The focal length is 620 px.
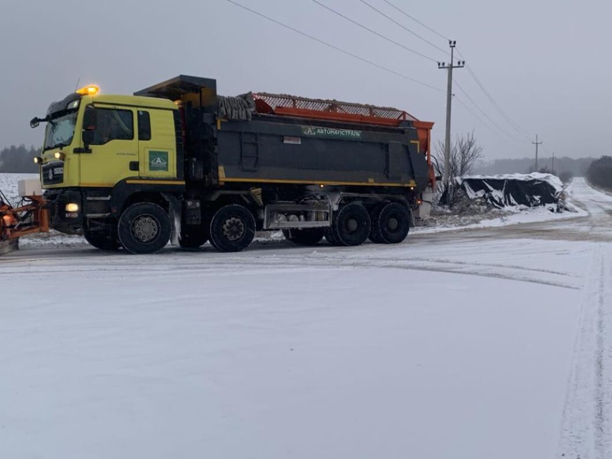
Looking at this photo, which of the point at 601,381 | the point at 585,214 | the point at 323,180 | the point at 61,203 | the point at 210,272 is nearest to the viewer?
the point at 601,381

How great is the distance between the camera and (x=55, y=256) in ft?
38.3

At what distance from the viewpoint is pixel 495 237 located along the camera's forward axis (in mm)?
16661

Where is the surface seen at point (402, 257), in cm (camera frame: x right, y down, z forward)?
(183, 52, 1170)

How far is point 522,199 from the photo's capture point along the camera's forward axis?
3235 cm

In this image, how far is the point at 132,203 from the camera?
12.1m

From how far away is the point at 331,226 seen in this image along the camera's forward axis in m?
14.8

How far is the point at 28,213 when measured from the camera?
1170cm

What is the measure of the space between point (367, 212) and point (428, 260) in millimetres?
4450

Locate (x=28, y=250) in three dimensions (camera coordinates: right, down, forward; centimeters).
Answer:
(-573, 43, 1330)

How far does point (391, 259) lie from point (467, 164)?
31.4 meters

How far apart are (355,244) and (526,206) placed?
781 inches

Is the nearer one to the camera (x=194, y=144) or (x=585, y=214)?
(x=194, y=144)

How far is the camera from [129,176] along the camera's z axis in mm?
11739

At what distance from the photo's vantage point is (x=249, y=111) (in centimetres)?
1293

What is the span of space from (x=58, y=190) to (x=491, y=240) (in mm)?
10079

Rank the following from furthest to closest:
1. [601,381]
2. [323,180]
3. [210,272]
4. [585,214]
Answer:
[585,214] > [323,180] > [210,272] > [601,381]

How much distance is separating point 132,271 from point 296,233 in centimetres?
674

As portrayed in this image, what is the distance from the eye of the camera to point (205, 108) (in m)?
12.8

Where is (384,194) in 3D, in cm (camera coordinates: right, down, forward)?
(198, -87, 1560)

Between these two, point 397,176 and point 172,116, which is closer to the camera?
point 172,116

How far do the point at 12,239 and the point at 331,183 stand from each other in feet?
21.8

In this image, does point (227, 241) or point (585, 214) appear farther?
point (585, 214)
